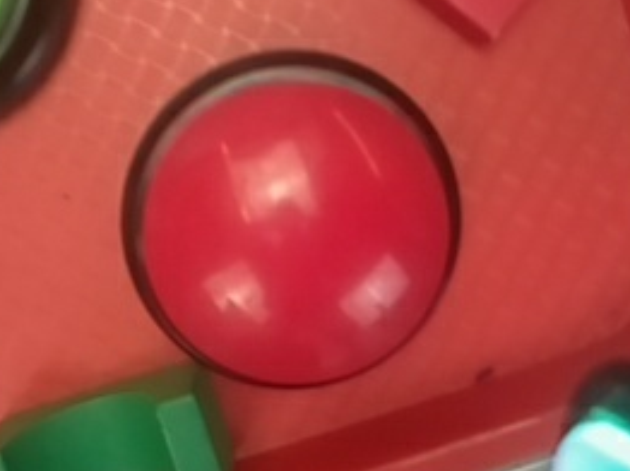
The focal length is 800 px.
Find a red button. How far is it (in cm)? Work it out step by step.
Location: (292, 215)
Endpoints: (276, 56), (308, 383)
Size in pixels = √((308 - 276)² + (383 - 56)²) = 329 px
Actual size ≈ 7.8 cm
Depth = focal length × actual size / size in pixels = 800 × 7.8 / 329 = 19.0 cm
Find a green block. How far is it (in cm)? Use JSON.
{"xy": [147, 438], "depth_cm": 20.7}
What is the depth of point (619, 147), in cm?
21.5
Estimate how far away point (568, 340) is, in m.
0.22
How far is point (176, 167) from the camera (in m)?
0.18
